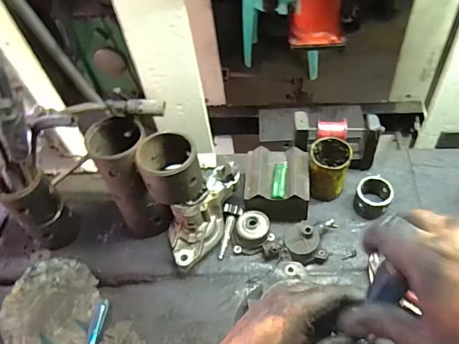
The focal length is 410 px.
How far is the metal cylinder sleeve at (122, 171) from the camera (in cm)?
71.5
